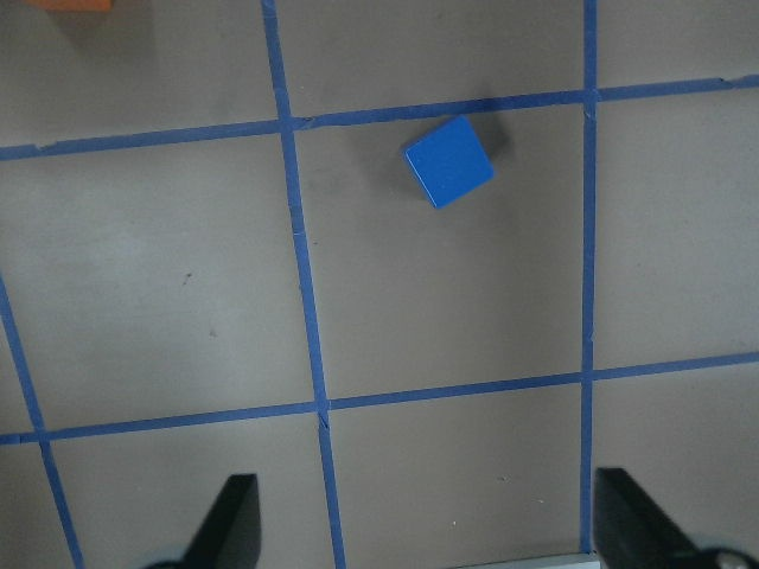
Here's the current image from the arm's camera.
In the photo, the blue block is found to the right of the gripper.
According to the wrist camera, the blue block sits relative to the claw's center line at 12 cm up.
